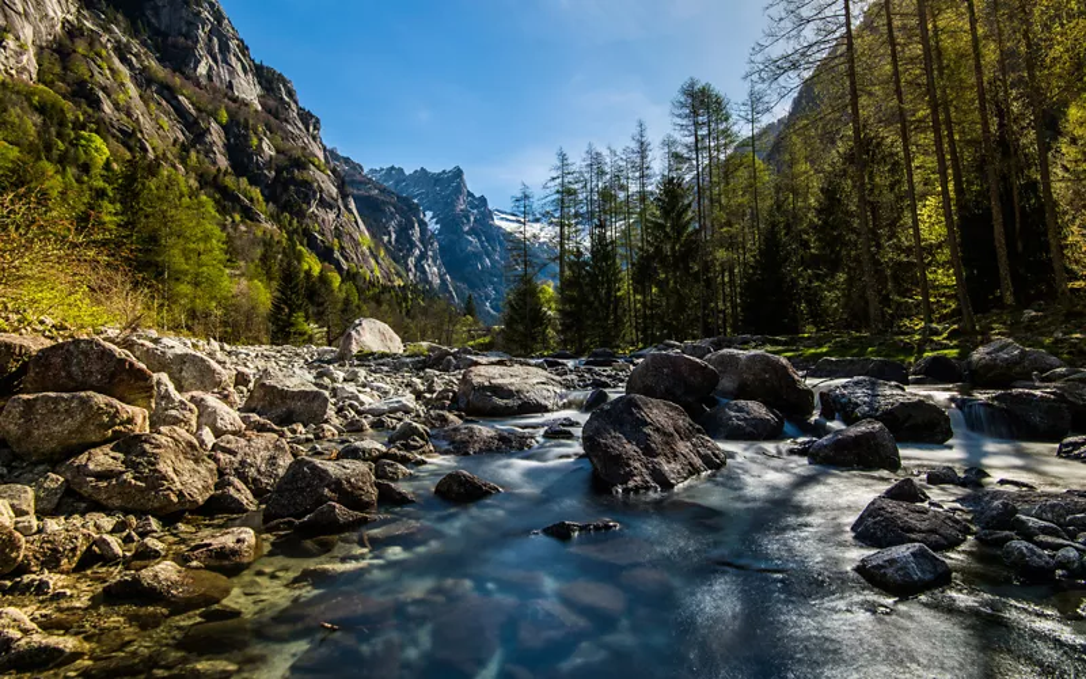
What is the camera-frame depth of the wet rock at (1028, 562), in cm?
368.7
